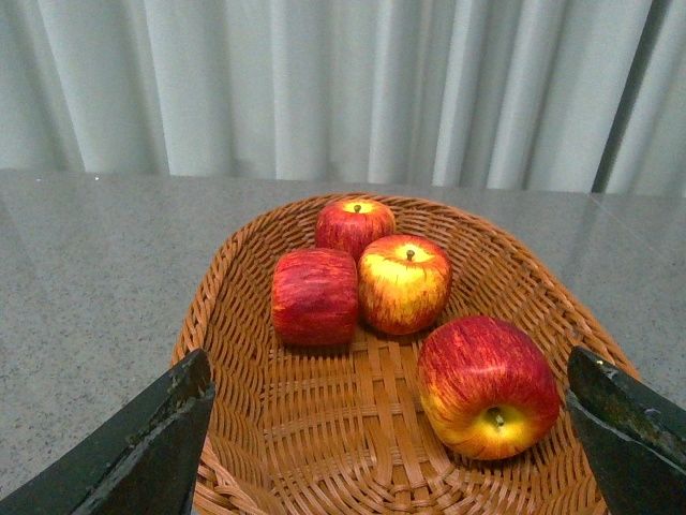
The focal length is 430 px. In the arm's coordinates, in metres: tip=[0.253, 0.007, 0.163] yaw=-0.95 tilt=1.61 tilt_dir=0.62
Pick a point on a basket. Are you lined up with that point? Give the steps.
Basket: at (317, 431)
Going straight down, the gripper lands: below the picture
Offset right in the picture ≈ -0.018 m
Offset up in the picture ≈ 0.093 m
Picture right, in the arm's axes = (cos(yaw), sin(yaw)) = (cos(-0.95), sin(-0.95)) = (0.582, -0.813)
Picture up, in the arm's axes = (-sin(yaw), cos(yaw)) = (0.813, 0.582)
Move = offset right × picture right + offset up × picture up = -0.018 × (0.582, -0.813) + 0.093 × (0.813, 0.582) = (0.065, 0.069) m
New position = tip + move = (0.253, 0.007) + (0.065, 0.069) = (0.318, 0.076) m
Distance to move = √(0.065² + 0.069²) = 0.095 m
Lined up (within 0.02 m)? 0.095 ≥ 0.02, so no
